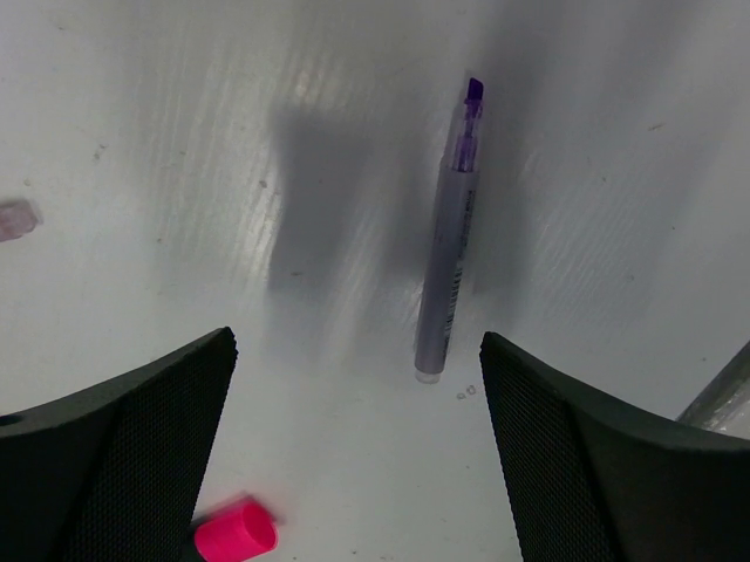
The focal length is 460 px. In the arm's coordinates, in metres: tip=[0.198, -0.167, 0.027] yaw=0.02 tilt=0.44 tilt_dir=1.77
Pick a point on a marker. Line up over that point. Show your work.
Marker: pixel (459, 178)
Spot straight below the gripper: (362, 306)
Gap right in the image ~ 0.031 m
Gap up in the image ~ 0.048 m
Image right, in the arm's axes = (cos(yaw), sin(yaw)) = (cos(0.02), sin(0.02)) = (1.000, 0.020)
Image up, in the arm's axes = (-sin(yaw), cos(yaw)) = (-0.020, 1.000)
Move = gap right * image right + gap up * image up = 0.031 * (1.000, 0.020) + 0.048 * (-0.020, 1.000) = (0.030, 0.049) m
New position = tip + move = (0.198, -0.167) + (0.030, 0.049) = (0.228, -0.118) m
Distance to move = sqrt(0.030**2 + 0.049**2) = 0.057 m
Lined up to begin with (within 0.02 m)? 0.057 >= 0.02, so no
